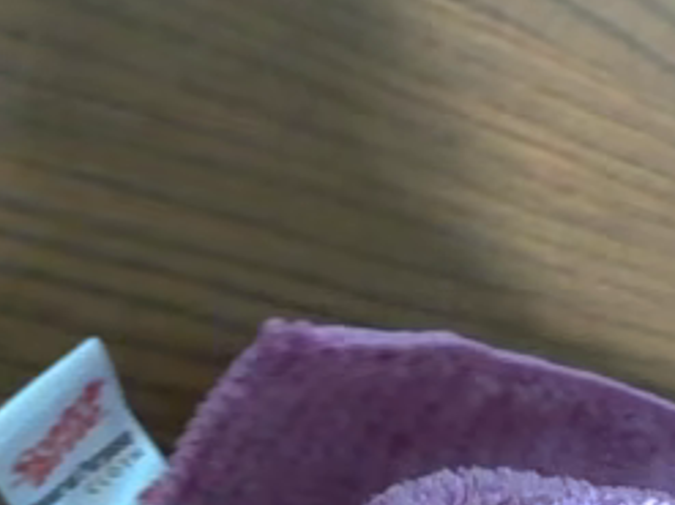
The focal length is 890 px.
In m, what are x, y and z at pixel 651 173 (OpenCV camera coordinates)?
(0.072, -0.018, 0.196)

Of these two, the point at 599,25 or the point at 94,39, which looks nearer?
the point at 94,39

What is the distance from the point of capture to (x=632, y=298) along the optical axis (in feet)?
0.621

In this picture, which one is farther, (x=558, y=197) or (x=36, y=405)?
(x=558, y=197)

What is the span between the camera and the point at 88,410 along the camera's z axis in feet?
0.447

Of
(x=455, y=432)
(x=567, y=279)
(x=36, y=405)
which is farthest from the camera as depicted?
(x=567, y=279)

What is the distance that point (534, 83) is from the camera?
0.597 ft

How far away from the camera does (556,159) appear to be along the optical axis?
0.600 feet

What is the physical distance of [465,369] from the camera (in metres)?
0.162

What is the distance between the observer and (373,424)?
0.153 metres

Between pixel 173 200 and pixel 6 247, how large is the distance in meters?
0.026

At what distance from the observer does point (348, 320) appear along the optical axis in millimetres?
157

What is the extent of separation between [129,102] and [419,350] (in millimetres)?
64

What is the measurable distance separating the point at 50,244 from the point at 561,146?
0.104 meters

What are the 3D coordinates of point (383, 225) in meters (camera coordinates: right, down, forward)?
(0.009, -0.005, 0.162)

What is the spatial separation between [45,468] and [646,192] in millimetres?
135

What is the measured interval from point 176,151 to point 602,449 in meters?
0.103

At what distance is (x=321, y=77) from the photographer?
0.159 metres

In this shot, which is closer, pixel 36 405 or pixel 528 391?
pixel 36 405

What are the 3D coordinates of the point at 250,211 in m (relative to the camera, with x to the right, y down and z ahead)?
(-0.014, -0.007, 0.151)

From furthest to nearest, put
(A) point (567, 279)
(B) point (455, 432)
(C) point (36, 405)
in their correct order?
(A) point (567, 279) → (B) point (455, 432) → (C) point (36, 405)

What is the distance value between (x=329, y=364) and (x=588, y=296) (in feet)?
0.212

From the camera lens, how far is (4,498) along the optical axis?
0.130 meters
